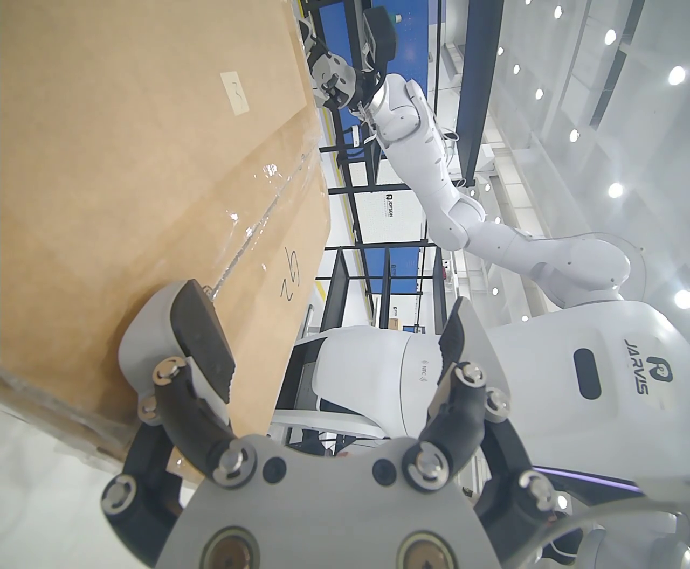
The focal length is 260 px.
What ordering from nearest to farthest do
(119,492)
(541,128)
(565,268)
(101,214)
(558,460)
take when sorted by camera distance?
(119,492) < (101,214) < (558,460) < (565,268) < (541,128)

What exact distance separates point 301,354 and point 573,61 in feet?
18.228

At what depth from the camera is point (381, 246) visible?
83.92 inches

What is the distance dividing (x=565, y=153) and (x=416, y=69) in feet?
10.421

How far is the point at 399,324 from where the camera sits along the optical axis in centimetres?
230.7

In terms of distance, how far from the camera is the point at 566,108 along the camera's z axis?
355.6cm

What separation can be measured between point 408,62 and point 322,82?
2585 mm

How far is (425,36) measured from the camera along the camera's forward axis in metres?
2.018

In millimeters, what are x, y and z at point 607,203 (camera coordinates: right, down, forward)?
(3554, -1092, 3039)

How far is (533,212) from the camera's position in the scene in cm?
391.1

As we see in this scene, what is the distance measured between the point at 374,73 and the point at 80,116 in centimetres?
45.3

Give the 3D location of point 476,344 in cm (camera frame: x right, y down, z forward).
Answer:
(5.6, 2.1, 9.7)

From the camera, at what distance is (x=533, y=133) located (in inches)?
168.76

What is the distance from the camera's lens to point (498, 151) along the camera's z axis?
14.637 feet

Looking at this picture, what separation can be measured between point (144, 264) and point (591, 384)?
1.585 feet

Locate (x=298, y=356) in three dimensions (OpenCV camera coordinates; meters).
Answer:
(-0.095, 0.207, 0.788)

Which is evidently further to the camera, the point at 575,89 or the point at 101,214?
the point at 575,89

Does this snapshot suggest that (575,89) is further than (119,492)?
Yes

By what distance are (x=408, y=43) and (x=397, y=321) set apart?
240.5 cm

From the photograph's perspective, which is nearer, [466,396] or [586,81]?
[466,396]

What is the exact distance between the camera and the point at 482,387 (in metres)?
0.078

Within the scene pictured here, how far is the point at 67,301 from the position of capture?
0.075 meters

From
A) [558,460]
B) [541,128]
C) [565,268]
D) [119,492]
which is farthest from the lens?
[541,128]
